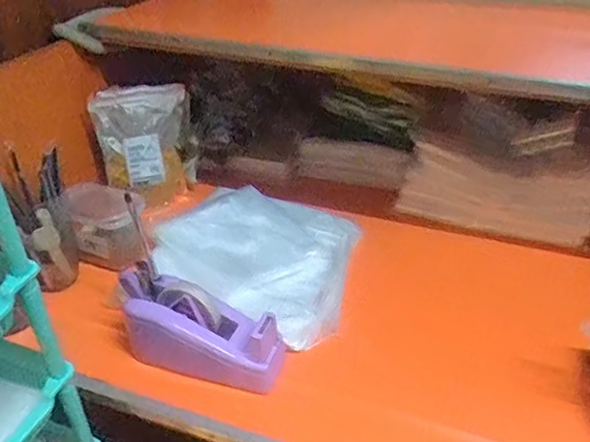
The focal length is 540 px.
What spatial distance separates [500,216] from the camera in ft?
2.963

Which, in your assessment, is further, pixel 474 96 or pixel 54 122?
pixel 54 122

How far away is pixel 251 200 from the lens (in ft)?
3.040

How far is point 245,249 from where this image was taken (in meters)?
0.835

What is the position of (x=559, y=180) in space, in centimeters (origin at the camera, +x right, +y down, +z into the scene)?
(41.0, -6.2, 83.3)

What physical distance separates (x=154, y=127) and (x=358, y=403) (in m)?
0.576

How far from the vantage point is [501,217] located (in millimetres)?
903

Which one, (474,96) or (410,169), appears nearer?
(474,96)

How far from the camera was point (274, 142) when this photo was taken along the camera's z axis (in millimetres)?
1019

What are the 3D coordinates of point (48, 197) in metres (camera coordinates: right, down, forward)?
(-0.335, -0.031, 0.730)

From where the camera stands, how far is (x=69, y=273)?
792mm

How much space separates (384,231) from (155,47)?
19.17 inches

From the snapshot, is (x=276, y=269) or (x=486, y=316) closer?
(x=276, y=269)

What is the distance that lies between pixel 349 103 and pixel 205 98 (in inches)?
10.41

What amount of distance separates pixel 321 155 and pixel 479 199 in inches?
11.53

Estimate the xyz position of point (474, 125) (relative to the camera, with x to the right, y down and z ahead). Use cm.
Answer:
(29.8, -15.8, 89.5)

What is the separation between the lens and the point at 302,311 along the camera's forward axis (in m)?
0.766

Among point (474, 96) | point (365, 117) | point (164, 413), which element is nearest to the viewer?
point (164, 413)

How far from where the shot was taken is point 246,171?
1.082m

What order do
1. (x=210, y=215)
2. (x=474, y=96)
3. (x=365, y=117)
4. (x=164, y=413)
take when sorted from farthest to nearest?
(x=365, y=117), (x=210, y=215), (x=474, y=96), (x=164, y=413)

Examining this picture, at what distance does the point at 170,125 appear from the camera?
3.112 ft

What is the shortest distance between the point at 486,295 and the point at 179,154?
0.600 meters

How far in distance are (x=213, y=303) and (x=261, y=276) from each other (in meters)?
0.135
